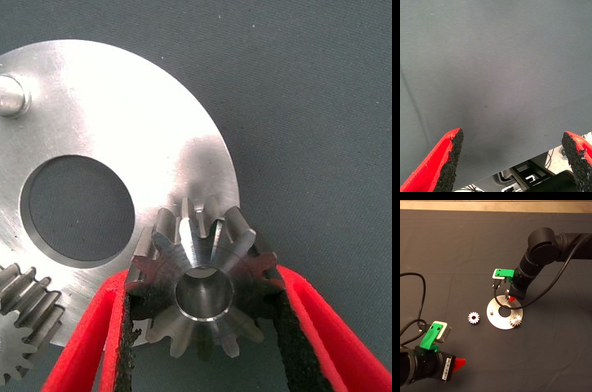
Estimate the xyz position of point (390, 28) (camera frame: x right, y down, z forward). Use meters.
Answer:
(0.072, -0.062, 0.122)

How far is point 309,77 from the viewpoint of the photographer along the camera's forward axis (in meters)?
0.13

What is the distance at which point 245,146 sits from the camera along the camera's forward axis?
131 mm

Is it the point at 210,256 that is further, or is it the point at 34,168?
the point at 34,168

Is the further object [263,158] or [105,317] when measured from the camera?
[263,158]

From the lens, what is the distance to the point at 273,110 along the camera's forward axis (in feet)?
0.42

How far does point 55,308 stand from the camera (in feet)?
0.46

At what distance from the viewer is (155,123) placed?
0.405 feet

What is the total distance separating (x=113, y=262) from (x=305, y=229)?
0.09 meters

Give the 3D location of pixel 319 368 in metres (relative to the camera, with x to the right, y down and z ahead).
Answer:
(0.024, 0.034, 0.063)

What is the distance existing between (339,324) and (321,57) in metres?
0.10

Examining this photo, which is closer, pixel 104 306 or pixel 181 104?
pixel 104 306

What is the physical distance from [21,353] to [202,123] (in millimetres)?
116

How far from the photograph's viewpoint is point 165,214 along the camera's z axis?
9.9cm

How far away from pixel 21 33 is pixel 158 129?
6.8cm

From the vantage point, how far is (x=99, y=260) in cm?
14.4

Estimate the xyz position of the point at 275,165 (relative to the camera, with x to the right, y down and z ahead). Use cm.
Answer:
(3.2, -1.3, 13.3)

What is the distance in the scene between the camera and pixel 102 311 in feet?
0.25

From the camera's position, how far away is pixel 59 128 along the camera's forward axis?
12.4 cm

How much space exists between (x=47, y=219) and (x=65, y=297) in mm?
38

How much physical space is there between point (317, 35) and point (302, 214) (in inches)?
2.78
